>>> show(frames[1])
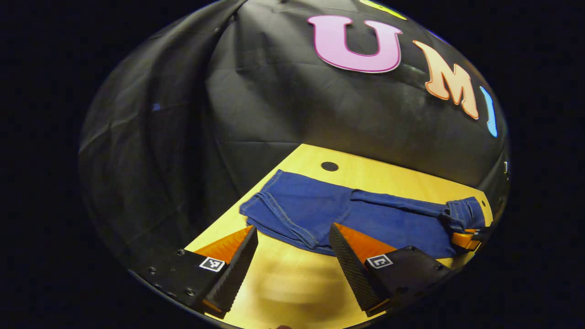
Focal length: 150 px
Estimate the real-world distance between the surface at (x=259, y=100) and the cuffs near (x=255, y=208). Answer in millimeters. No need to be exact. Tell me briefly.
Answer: 434 mm
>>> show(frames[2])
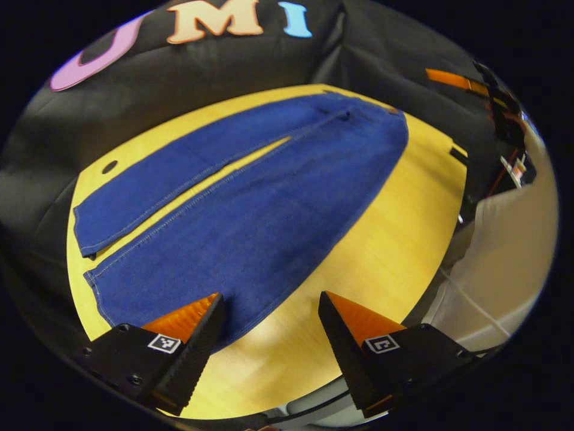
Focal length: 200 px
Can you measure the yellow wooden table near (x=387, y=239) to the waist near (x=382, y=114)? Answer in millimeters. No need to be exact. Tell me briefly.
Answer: Around 445 mm.
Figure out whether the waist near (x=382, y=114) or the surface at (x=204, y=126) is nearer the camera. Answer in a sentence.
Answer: That's the surface at (x=204, y=126).
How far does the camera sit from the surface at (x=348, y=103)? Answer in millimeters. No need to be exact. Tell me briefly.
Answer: Roughly 442 mm.
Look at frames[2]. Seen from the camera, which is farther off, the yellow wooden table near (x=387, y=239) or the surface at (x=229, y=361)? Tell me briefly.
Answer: Probably the yellow wooden table near (x=387, y=239).
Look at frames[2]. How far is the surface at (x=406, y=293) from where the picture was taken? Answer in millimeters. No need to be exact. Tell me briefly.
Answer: Around 142 mm.
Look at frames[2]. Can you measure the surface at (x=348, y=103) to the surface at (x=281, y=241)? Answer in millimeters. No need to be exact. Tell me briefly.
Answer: Estimated: 510 mm.
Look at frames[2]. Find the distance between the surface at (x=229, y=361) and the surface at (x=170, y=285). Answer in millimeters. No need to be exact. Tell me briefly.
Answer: Around 93 mm.
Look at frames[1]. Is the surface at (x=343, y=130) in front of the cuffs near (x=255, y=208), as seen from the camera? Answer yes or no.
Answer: No
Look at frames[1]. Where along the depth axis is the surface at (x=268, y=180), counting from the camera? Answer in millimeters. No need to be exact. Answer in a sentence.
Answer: I'd estimate 334 mm.
